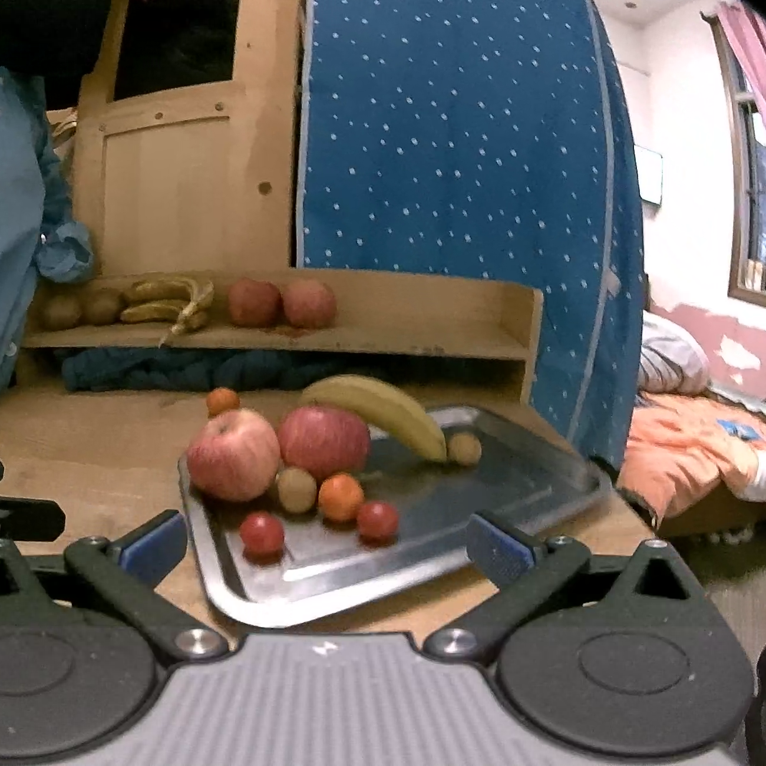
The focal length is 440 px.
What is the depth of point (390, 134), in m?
0.48
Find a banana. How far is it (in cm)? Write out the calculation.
Location: (381, 413)
Endpoints: (318, 381), (445, 438)
Size in pixels = √((445 − 318)² + (438 − 381)²) = 139 px
Physical size ≈ 11.3 cm
Distance from the camera = focal length × physical size ÷ size in pixels = 440 × 11.3 ÷ 139 = 35.8 cm
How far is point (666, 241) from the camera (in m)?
2.15
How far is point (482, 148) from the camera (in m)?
0.47
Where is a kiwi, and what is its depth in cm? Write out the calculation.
Location: (297, 489)
Endpoints: (296, 467), (296, 514)
Size in pixels = 514 − 467 = 47 px
Physical size ≈ 3.1 cm
Distance from the camera = focal length × physical size ÷ size in pixels = 440 × 3.1 ÷ 47 = 29.0 cm
